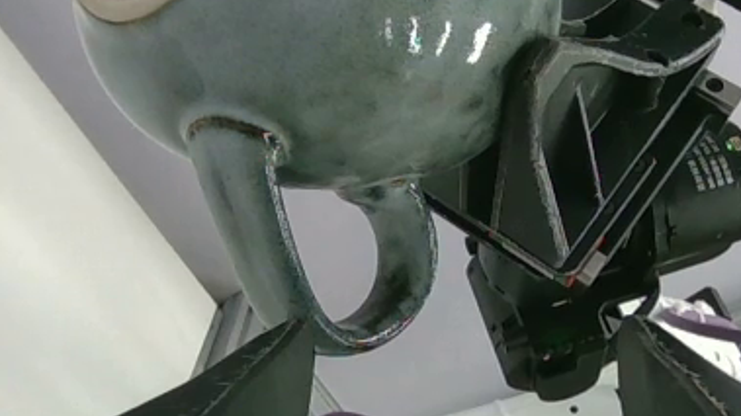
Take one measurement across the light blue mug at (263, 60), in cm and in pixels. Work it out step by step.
True size ~ 8.1 cm
Edges: (90, 60), (511, 60)
Size in the image = 511 - 90 = 421 px
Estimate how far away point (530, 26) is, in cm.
16.0
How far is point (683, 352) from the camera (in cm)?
11.9
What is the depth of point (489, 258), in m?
0.335
